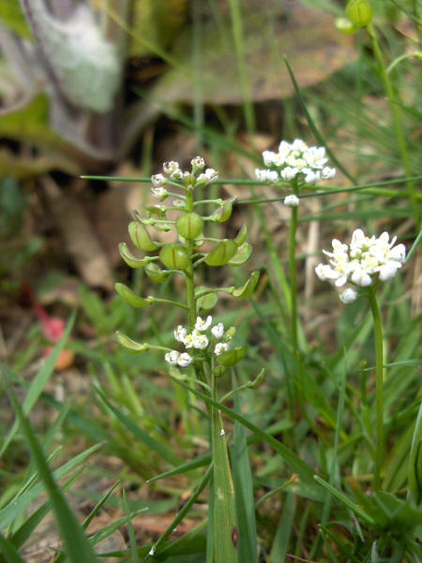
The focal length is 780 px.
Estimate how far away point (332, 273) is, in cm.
11.7
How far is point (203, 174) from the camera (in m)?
0.125
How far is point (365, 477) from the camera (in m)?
0.144
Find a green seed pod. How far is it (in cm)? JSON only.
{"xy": [131, 296], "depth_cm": 12.4}
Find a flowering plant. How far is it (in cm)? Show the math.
Pixel: (362, 262)
Edge pixels: (319, 277), (404, 247)
Size in pixels = √((404 − 319)² + (277 − 247)²) = 90 px
Actual size ≈ 1.4 cm
Distance = focal length × actual size ÷ size in pixels = 780 × 1.4 ÷ 90 = 12.1 cm
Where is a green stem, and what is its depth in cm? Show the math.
Pixel: (377, 383)
Edge pixels: (373, 287), (377, 490)
Size in pixels = √((377 − 373)² + (490 − 287)²) = 203 px
Actual size ≈ 3.1 cm
Distance = focal length × actual size ÷ size in pixels = 780 × 3.1 ÷ 203 = 11.9 cm
